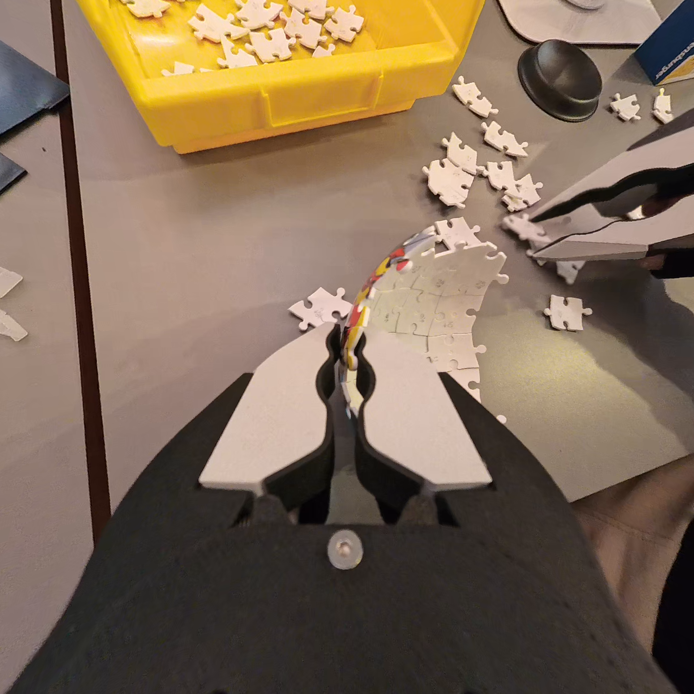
| the partly built puzzle ball seen at column 432, row 304 observed depth | 18 centimeters |
| lens-to-spot at pixel column 321, row 180 distance | 21 centimeters |
| distance camera to the black round stand seen at column 561, row 80 | 27 centimeters |
| the yellow bin seen at column 285, row 97 ↔ the spot at pixel column 320, row 418 distance | 19 centimeters |
